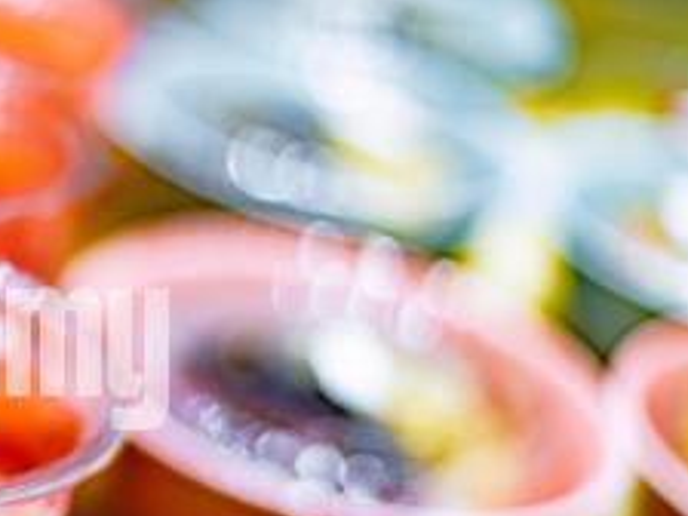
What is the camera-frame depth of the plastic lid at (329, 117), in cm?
78.5
